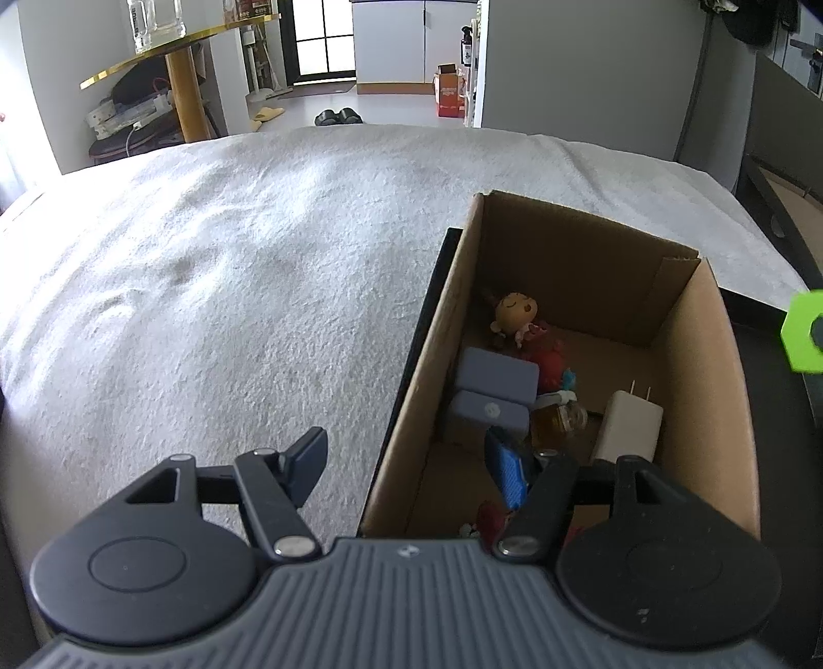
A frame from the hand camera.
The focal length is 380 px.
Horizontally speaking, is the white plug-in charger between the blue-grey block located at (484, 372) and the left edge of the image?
no
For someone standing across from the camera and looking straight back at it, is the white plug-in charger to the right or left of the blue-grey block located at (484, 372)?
left
